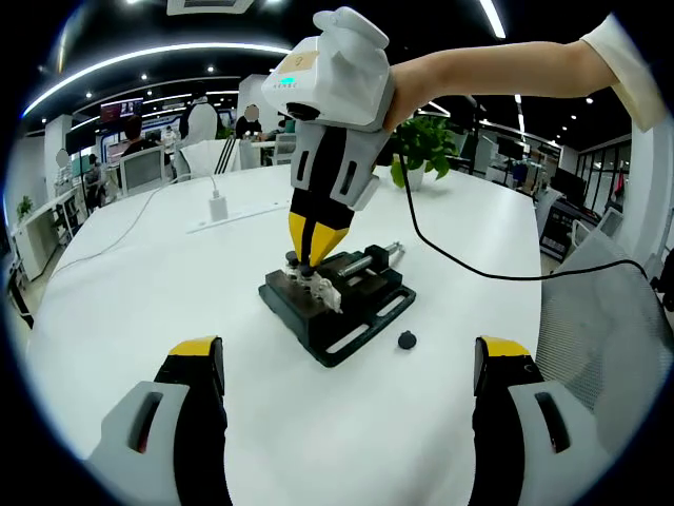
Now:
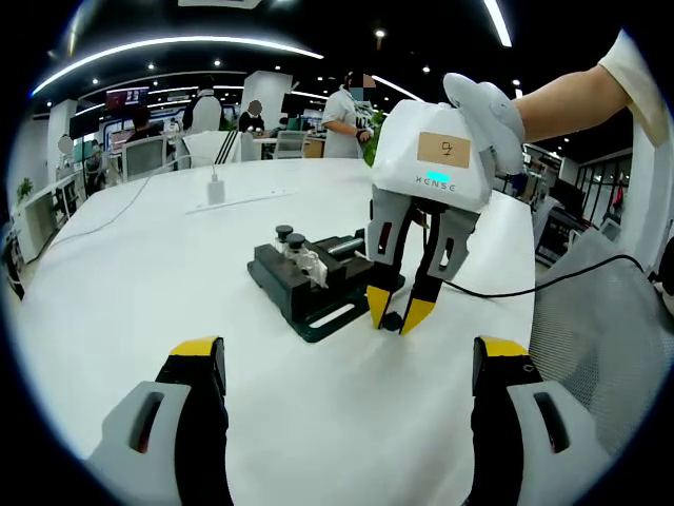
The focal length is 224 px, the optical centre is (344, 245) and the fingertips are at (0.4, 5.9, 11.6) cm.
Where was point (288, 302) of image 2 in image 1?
[304, 330]
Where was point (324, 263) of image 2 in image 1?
[338, 289]
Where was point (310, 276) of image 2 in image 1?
[324, 303]
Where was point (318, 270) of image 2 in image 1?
[332, 297]
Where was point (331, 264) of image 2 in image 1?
[344, 288]
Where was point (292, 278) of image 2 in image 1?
[307, 309]
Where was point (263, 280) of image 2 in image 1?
[277, 307]
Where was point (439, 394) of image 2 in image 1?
[445, 403]
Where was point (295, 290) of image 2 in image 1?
[311, 320]
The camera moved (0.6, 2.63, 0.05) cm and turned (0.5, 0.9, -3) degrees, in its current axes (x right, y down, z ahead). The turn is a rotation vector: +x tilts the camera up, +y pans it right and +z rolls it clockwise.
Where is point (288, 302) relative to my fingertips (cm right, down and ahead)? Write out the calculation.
In image 1: (304, 330)
Lens distortion: too large to triangulate
Depth ≈ 18.5 cm
Right of the camera ≈ -4.9 cm
Down from the camera ≈ 4.9 cm
Offset = (right, down, depth) − fingertips = (-4.9, 4.9, 18.5) − (0.4, 5.9, 11.6) = (-5.3, -1.0, 6.9) cm
Between the fingers? no
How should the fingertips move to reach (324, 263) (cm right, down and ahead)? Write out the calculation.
In image 1: (338, 289)
Lens distortion: small
Without the rotation = (338, 289) rotated by (-0.5, -0.9, 3) degrees = (332, 291)
Shift in y = 291 − 263 = 28 px
Pixels from centre = 291 − 245 = 46 px
Depth = (focal length × move down − pixels from centre × move ahead) ÷ shift = (224 × 2.63 − 46 × 0.05) ÷ 28 = (589.12 − 2.3) ÷ 28 = 586.82 ÷ 28 = 21.0 cm
Right of the camera = (x − centre x) × depth ÷ focal length = (324 − 344) × 21.0 ÷ 224 = -1.9 cm
Down from the camera = (y − centre y) × depth ÷ focal length = (263 − 245) × 21.0 ÷ 224 = 1.7 cm
Offset = (right, down, depth) − fingertips = (-1.9, 1.7, 21.0) − (0.4, 5.9, 11.6) = (-2.3, -4.2, 9.4) cm
Between the fingers? no
